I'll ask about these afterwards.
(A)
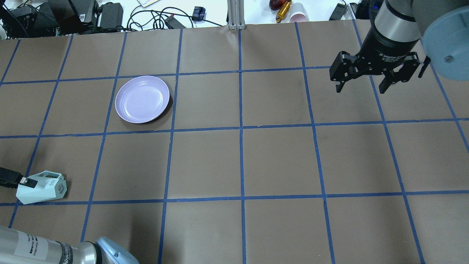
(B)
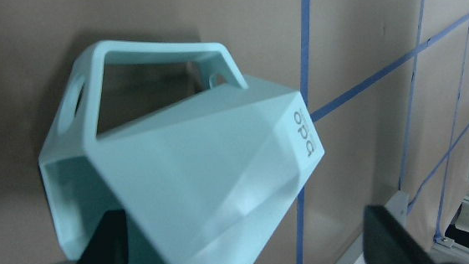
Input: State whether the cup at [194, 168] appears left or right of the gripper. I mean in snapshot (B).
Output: Left.
